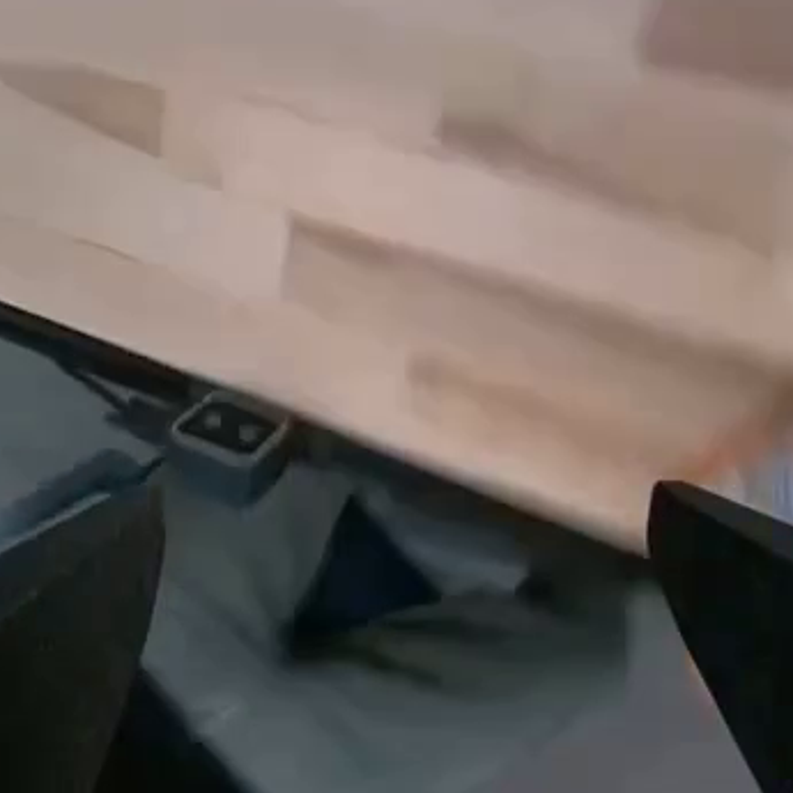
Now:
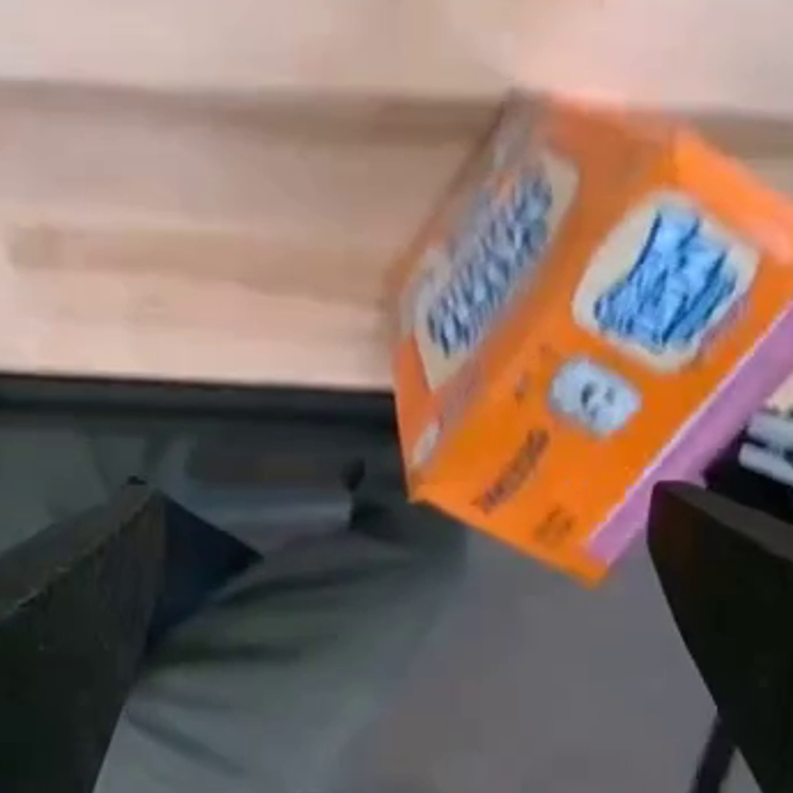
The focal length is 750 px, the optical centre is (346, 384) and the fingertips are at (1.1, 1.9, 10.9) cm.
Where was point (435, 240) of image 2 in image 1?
[730, 463]
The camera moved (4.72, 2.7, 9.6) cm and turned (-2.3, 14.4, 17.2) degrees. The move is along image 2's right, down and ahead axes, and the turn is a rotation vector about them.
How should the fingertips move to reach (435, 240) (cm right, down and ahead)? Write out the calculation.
In image 1: (730, 463)
Lens distortion: small
Without the rotation = (730, 463) rotated by (2.3, -14.4, -17.2) degrees = (519, 347)
Parallax in y = 347 − 240 = 107 px
Pixels from centre = 347 − 384 = -37 px
Depth = (focal length × move down − pixels from centre × move ahead) ÷ parallax = (750 × 2.7 − (-37) × 9.6) ÷ 107 = (2025 − (-355.2)) ÷ 107 = 2380.2 ÷ 107 = 22.2 cm
Right of the camera = (x − centre x) × depth ÷ focal length = (435 − 346) × 22.2 ÷ 750 = 2.6 cm
Down from the camera = (y − centre y) × depth ÷ focal length = (240 − 384) × 22.2 ÷ 750 = -4.3 cm
From the fingertips = (right, down, depth) − fingertips = (2.6, -4.3, 22.2) − (1.1, 1.9, 10.9) = (1.5, -6.2, 11.3) cm
Between the fingers? no
